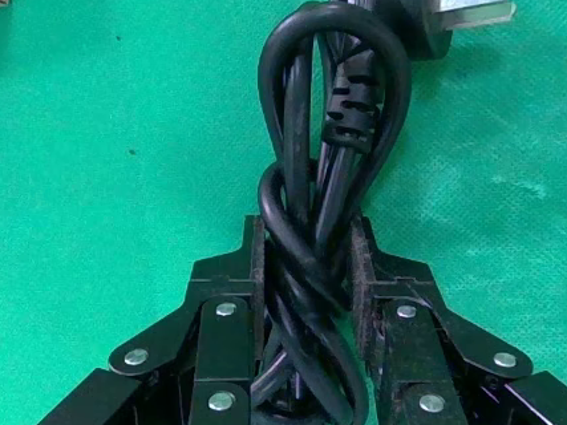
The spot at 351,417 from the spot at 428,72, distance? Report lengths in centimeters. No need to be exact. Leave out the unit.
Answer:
10
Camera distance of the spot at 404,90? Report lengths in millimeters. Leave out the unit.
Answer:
144
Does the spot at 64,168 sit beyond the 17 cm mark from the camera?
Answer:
yes
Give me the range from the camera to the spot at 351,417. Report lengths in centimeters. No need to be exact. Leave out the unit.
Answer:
16
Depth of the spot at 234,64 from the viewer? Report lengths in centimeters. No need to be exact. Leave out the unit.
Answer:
19
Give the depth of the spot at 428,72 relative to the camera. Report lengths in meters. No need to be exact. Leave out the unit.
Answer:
0.17
